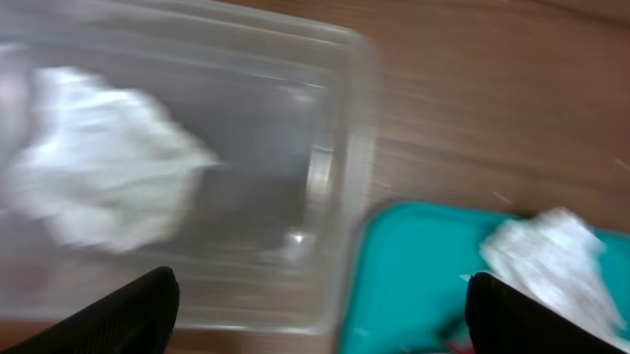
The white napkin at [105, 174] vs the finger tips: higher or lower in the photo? Higher.
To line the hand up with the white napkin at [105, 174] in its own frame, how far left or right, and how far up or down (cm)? 16.7 cm to the left, 5.1 cm down.
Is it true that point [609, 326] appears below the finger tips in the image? Yes.
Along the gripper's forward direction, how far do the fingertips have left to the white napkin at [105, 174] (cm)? 16.2 cm.
